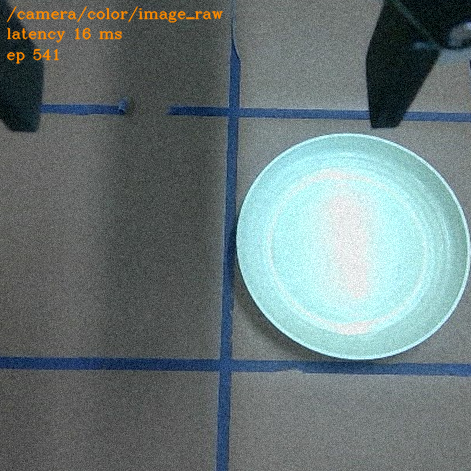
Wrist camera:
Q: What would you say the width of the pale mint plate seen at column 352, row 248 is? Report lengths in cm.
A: Around 19.6 centimeters across.
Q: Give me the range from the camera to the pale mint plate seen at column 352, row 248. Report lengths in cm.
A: It's about 47.4 centimeters away.
